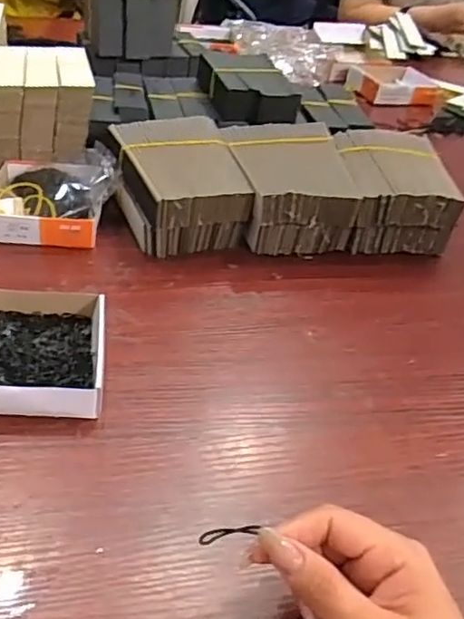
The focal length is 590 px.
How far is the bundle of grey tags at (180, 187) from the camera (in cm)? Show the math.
Edge pixels: (117, 194), (254, 195)
True size ≈ 13.1 cm
Size in pixels = √((254 - 117)² + (195 - 194)²) = 137 px
Distance from the camera = focal length × true size / size in pixels = 590 × 13.1 / 137 = 56.4 cm
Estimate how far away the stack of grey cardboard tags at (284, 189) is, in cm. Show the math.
Edge pixels: (223, 129), (345, 248)
True size ≈ 16.5 cm
Size in pixels = √((345 - 223)² + (248 - 129)²) = 170 px
Distance from the camera = focal length × true size / size in pixels = 590 × 16.5 / 170 = 57.3 cm
